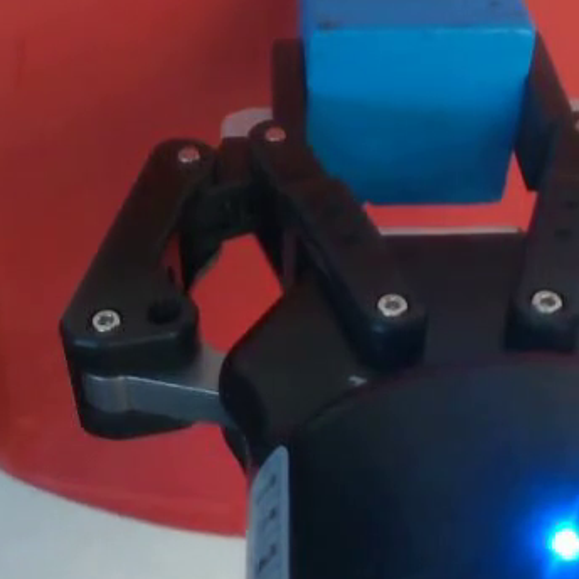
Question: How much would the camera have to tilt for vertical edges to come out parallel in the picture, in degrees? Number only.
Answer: 47

